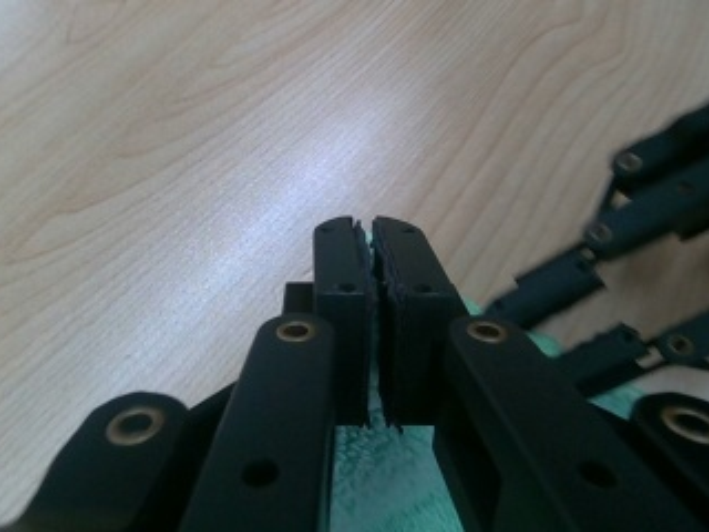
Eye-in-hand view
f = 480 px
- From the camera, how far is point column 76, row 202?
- 16.9 centimetres
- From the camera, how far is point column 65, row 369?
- 15.3 centimetres
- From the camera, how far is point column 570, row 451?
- 5.5 centimetres
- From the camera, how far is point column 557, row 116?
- 21.7 centimetres
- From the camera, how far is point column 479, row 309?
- 18.4 centimetres
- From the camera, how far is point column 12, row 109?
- 17.4 centimetres
